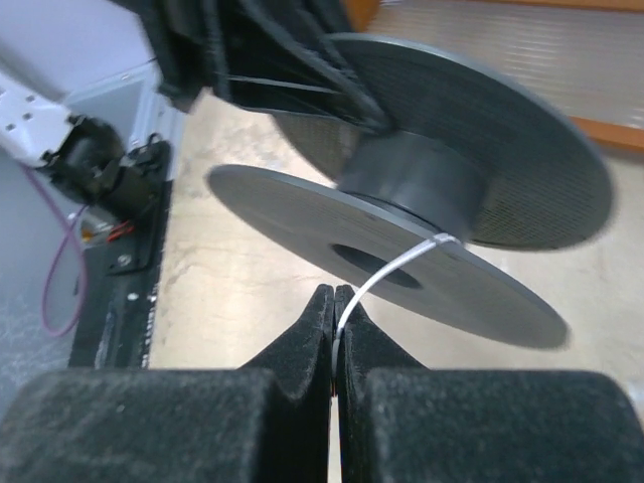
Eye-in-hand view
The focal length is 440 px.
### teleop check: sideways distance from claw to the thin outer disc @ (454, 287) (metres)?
Maybe 0.052m to the right.

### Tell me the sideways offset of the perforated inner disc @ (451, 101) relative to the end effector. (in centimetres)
From here, 4.7cm to the right.

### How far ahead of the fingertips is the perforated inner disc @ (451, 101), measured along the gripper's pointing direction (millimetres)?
Around 76mm to go.

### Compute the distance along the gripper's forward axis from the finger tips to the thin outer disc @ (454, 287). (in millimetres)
24mm from the fingertips.

